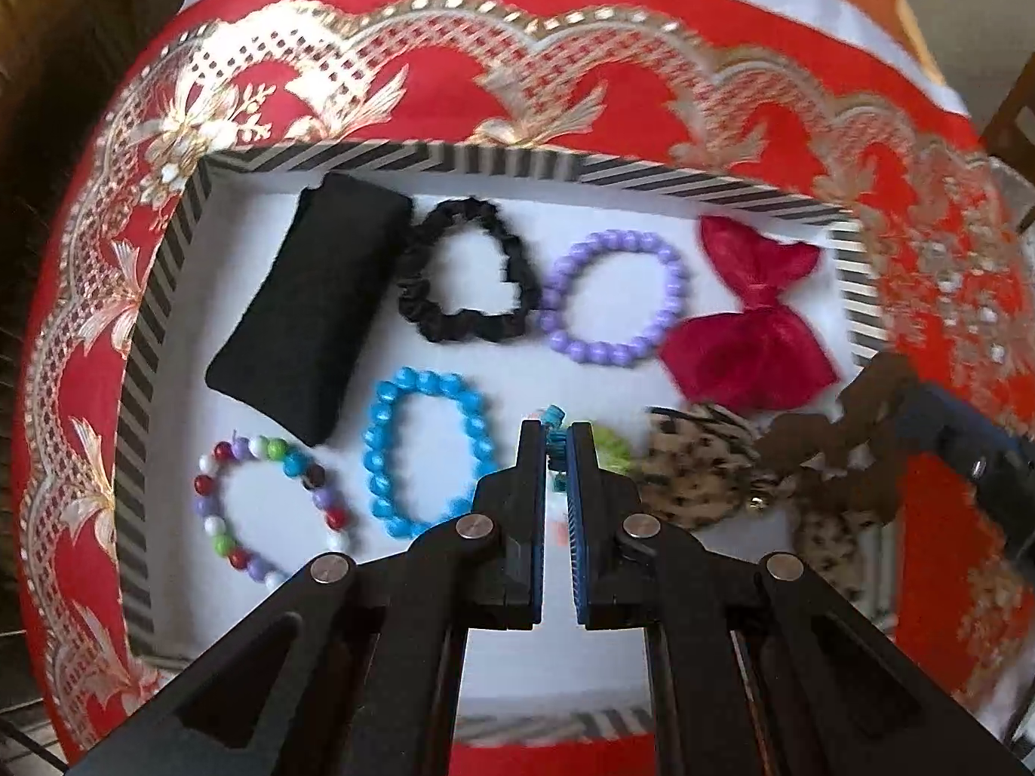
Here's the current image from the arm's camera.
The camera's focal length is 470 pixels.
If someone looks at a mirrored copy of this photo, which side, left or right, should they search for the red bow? left
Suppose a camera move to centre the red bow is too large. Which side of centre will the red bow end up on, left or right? left
